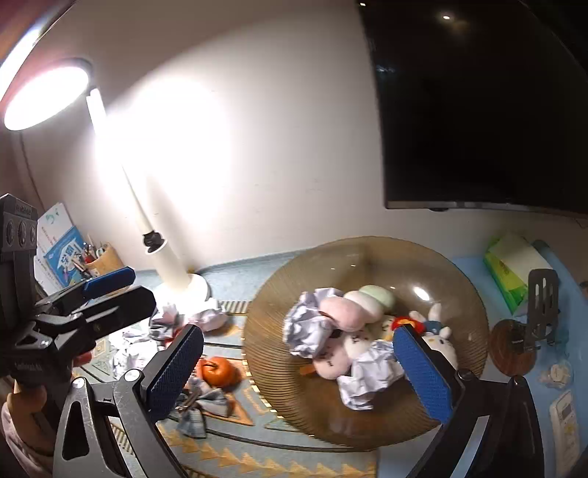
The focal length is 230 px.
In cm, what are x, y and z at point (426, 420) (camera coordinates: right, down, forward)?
(11.7, 14.4, 14.1)

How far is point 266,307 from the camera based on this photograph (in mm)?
281

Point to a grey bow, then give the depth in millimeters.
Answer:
(200, 406), 224 millimeters

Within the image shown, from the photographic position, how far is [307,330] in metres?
0.24

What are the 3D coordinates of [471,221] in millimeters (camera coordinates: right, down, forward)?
(302, -68, 302)

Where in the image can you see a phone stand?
[540,309]

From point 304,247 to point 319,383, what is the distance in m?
0.23

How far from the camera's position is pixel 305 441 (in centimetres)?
18.7

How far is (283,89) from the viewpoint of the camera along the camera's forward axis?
0.23 m

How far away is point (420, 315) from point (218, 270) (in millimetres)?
373

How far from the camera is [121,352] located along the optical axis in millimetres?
258

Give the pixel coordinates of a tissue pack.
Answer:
(511, 265)

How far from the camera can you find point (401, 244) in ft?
0.97

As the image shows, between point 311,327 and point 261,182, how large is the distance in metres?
0.22

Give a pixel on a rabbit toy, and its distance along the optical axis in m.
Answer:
[436,336], 0.197 m

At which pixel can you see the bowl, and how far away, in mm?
(279, 294), 302 mm

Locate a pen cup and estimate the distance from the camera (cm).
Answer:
[103,261], 40.1 cm

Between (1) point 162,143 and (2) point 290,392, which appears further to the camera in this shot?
(1) point 162,143

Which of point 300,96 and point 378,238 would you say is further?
point 378,238

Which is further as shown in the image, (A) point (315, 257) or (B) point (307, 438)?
(A) point (315, 257)

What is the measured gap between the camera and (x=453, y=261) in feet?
1.08

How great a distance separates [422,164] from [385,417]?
0.24 meters

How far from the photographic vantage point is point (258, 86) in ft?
0.76
